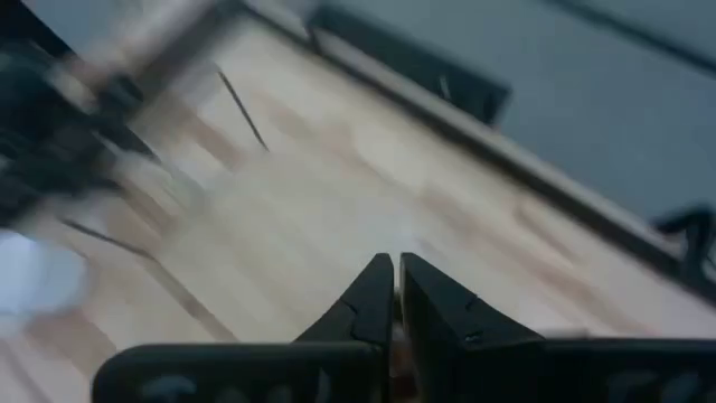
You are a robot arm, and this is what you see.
Which is nearer in depth, the spot at pixel (171, 261) or the spot at pixel (665, 105)?
spot at pixel (171, 261)
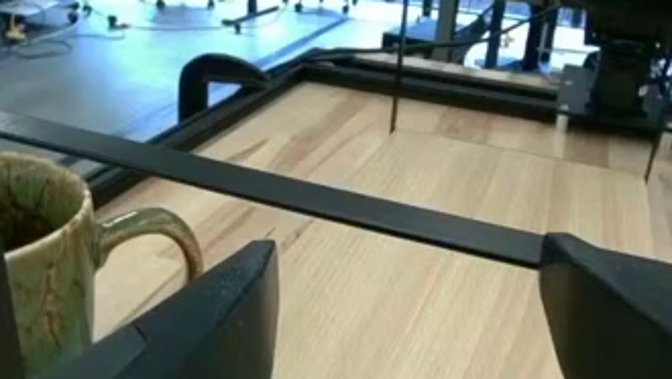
Which is nearer in depth, the spot at pixel (648, 45) or the spot at pixel (72, 60)?
spot at pixel (648, 45)
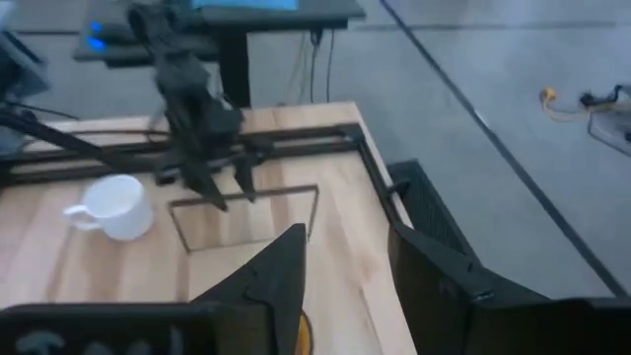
Which is nearer in depth, the spot at pixel (319, 134) or the spot at pixel (302, 82)?
spot at pixel (319, 134)
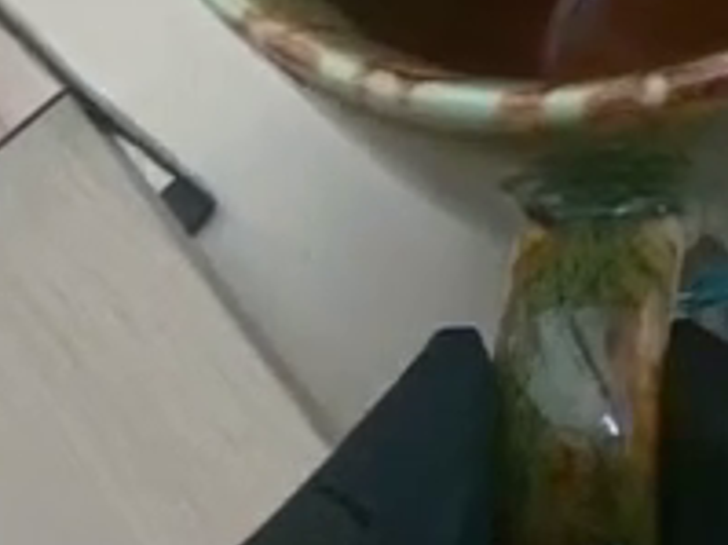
Which is nearer in depth, the spot at pixel (203, 162) or the spot at pixel (682, 455)?
spot at pixel (682, 455)
